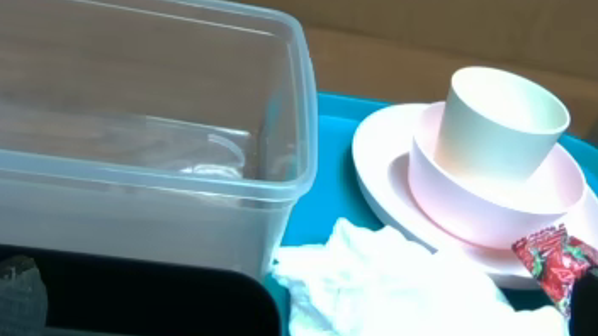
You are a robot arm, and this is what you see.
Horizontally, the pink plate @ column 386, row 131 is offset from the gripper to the right.
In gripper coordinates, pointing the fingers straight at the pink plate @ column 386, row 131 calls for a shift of 5.9 cm to the right and 15.0 cm down.
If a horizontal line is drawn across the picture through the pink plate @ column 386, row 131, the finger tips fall below it.
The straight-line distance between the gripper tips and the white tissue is 18.2 cm.
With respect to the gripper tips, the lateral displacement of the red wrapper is 12.9 cm to the right.
